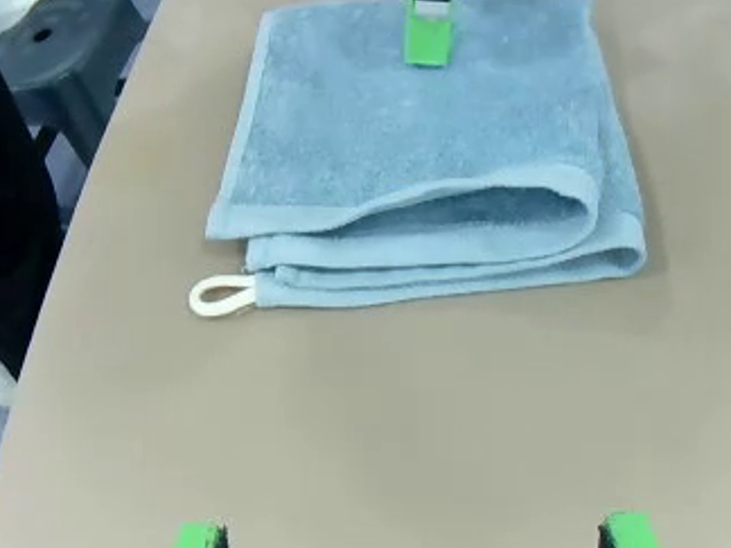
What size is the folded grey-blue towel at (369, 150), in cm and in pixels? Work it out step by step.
Actual size ≈ 19.6 cm
Edge pixels: (224, 167), (620, 122)
Apparent size = sqrt((620 - 224)^2 + (167 - 122)^2) = 399 px
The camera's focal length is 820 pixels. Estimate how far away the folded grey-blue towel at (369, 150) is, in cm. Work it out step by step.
Distance from the camera = focal length * actual size / apparent size = 820 * 19.6 / 399 = 40.3 cm
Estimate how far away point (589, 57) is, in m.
0.404
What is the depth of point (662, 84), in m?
0.402
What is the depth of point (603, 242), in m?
0.349
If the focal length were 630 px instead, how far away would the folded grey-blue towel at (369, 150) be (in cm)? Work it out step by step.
Distance from the camera = focal length * actual size / apparent size = 630 * 19.6 / 399 = 30.9 cm
